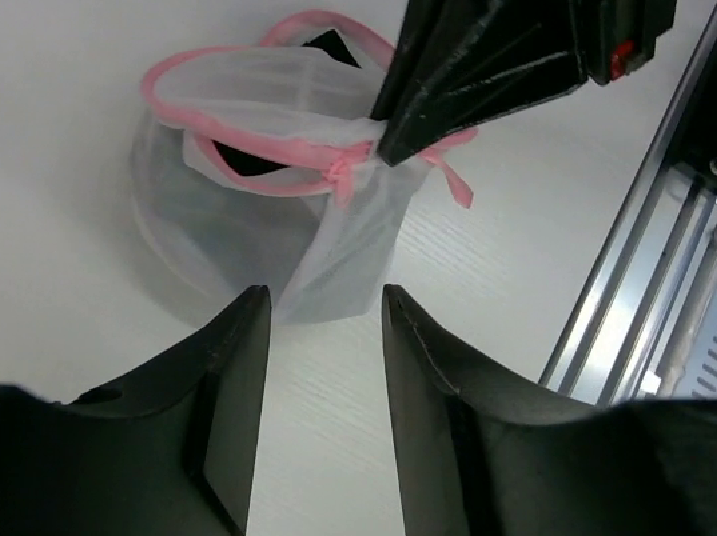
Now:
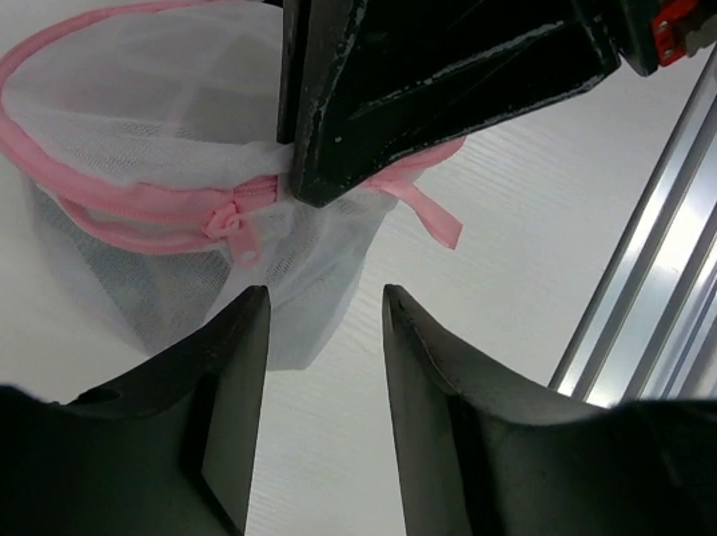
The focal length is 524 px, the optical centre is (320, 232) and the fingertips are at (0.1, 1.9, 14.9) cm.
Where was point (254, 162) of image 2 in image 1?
[361, 130]
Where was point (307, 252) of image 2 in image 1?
[366, 211]
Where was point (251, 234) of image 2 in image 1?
[350, 182]
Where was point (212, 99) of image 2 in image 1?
[321, 97]
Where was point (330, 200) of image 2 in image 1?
[400, 161]
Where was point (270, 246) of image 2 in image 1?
[353, 196]
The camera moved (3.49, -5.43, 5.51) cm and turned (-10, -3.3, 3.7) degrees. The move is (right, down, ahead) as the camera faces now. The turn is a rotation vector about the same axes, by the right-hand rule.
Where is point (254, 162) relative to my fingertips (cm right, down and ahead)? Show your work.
In image 1: (361, 130)
Lens distortion: small
Without the rotation = (361, 130) rotated by (10, 3.3, -3.7) degrees = (384, 26)
Disparity in y = 26 - 162 = -136 px
Pixels from centre = 26 - 232 = -206 px
Depth = (focal length * move down - pixels from centre * move ahead) / disparity = (524 * (-5.43) - (-206) * 5.51) / (-136) = (-2845.32 - (-1135.06)) / (-136) = -1710.26 / (-136) = 12.6 cm
Right of the camera = (x - centre x) * depth / focal length = (254 - 320) * 12.6 / 524 = -1.6 cm
Down from the camera = (y - centre y) * depth / focal length = (162 - 232) * 12.6 / 524 = -1.7 cm
Offset = (right, down, depth) - fingertips = (-1.6, -1.7, 12.6) - (0.1, 1.9, 14.9) = (-1.7, -3.6, -2.3) cm
Between the fingers? no
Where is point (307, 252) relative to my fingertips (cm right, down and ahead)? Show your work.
In image 1: (366, 211)
Lens distortion: small
Without the rotation = (366, 211) rotated by (10, 3.3, -3.7) degrees = (394, 113)
Disparity in y = 113 - 252 = -139 px
Pixels from centre = 113 - 232 = -119 px
Depth = (focal length * move down - pixels from centre * move ahead) / disparity = (524 * (-5.43) - (-119) * 5.51) / (-139) = (-2845.32 - (-655.69)) / (-139) = -2189.63 / (-139) = 15.8 cm
Right of the camera = (x - centre x) * depth / focal length = (307 - 320) * 15.8 / 524 = -0.4 cm
Down from the camera = (y - centre y) * depth / focal length = (252 - 232) * 15.8 / 524 = 0.6 cm
Offset = (right, down, depth) - fingertips = (-0.4, 0.6, 15.8) - (0.1, 1.9, 14.9) = (-0.5, -1.3, 0.9) cm
Between the fingers? no
